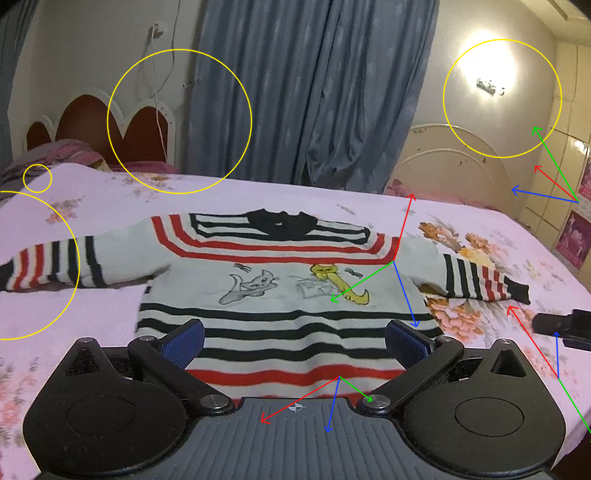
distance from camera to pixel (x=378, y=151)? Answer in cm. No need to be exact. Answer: Pixel (x=378, y=151) lies at roughly 173 centimetres from the camera.
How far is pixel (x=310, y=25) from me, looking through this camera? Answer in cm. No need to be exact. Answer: The depth of pixel (x=310, y=25) is 129 centimetres.
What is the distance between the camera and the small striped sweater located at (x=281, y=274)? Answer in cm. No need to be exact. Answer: The picture puts the small striped sweater located at (x=281, y=274) at a depth of 46 centimetres.
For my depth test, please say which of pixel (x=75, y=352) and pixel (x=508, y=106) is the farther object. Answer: Of pixel (x=75, y=352) and pixel (x=508, y=106), the one sitting further away is pixel (x=508, y=106).
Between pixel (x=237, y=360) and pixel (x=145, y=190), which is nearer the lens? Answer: In the depth comparison of pixel (x=145, y=190) and pixel (x=237, y=360), the closer one is pixel (x=237, y=360).
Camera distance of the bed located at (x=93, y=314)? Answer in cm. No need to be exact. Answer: In this image, the depth of the bed located at (x=93, y=314) is roughly 30 centimetres.
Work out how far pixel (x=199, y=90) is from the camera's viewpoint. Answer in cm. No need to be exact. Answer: Measured from the camera, pixel (x=199, y=90) is 144 centimetres away.
